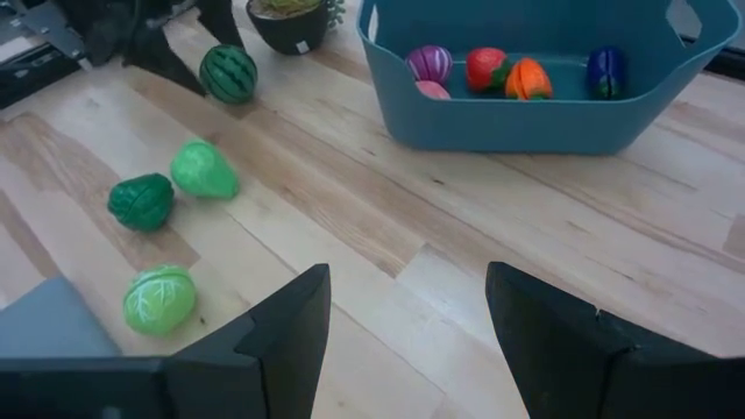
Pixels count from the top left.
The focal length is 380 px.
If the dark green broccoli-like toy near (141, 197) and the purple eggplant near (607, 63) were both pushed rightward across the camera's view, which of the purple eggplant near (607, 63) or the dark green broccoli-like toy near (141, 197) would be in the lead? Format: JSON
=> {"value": "the purple eggplant"}
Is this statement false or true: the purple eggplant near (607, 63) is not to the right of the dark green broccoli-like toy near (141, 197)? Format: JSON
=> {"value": "false"}
